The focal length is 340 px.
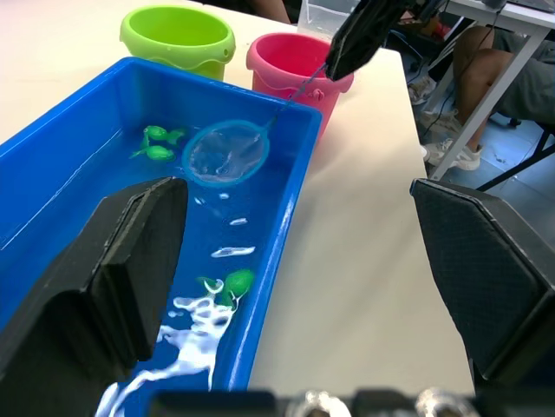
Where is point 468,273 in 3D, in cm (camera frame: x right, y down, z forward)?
(4.1, 1.4, 7.3)

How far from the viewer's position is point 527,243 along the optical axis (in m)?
0.06

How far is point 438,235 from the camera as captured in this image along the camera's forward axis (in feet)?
0.28

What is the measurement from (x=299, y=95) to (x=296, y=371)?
0.23 m

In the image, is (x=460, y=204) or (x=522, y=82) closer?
(x=460, y=204)

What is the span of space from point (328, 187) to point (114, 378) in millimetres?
304

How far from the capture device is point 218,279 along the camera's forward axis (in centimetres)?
24.1

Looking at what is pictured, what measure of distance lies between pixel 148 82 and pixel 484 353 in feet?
1.10

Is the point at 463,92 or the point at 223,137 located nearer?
the point at 223,137

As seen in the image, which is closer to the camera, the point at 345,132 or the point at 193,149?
the point at 193,149

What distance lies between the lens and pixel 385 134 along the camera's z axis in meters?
0.45

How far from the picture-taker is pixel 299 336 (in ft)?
0.77

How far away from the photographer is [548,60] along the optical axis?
3.555ft

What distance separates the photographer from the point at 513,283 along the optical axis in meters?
0.06

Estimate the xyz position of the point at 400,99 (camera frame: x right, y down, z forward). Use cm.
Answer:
(19.2, -17.0, 52.7)

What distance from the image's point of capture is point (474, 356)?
7.3 cm

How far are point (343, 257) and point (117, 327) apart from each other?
0.25 metres

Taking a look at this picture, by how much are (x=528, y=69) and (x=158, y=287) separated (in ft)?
4.40

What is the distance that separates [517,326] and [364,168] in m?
0.34

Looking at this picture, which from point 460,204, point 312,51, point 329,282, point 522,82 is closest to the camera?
point 460,204

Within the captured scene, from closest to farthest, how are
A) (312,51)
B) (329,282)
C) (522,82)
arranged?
(329,282) < (312,51) < (522,82)

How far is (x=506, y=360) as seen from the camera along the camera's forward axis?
0.07m

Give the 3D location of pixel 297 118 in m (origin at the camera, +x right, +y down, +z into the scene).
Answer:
(0.019, -0.081, 0.307)
